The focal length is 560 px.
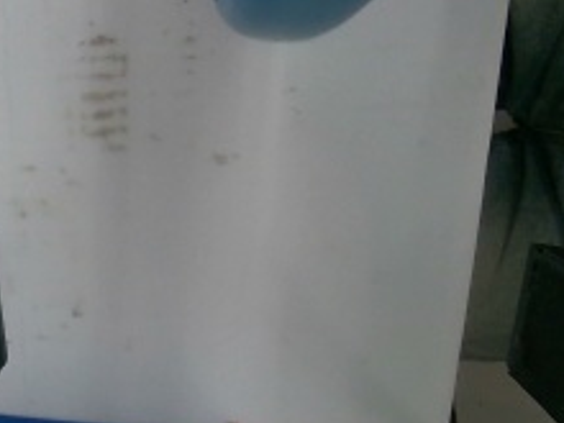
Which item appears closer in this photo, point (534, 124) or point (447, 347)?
point (447, 347)

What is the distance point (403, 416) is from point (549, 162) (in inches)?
9.84

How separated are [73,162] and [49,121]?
0.098 feet

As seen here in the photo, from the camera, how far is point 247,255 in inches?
14.34

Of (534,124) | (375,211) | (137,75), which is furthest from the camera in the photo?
(534,124)

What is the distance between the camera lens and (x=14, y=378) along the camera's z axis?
0.373 meters

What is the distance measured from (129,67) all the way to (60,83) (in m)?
0.046

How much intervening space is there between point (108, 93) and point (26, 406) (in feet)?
0.760

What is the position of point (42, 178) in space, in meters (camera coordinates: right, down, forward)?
(-0.157, -0.022, 0.347)

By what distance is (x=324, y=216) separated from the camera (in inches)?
14.28

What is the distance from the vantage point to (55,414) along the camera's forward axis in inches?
14.92

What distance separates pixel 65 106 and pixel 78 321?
5.75 inches

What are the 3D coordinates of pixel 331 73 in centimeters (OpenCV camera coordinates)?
(2.9, -8.4, 34.7)

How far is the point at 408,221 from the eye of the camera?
36.6cm

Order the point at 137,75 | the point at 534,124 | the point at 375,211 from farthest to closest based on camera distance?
the point at 534,124 > the point at 375,211 > the point at 137,75

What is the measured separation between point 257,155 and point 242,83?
45 millimetres

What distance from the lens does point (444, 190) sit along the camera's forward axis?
1.195 ft

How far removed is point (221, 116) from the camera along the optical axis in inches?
13.67

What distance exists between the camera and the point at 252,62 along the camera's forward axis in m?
0.343

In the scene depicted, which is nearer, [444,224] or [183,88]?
[183,88]

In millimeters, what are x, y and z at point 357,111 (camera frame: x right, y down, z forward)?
(44, -61, 352)

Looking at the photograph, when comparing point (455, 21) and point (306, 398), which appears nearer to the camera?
point (455, 21)

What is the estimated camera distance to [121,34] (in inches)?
13.17
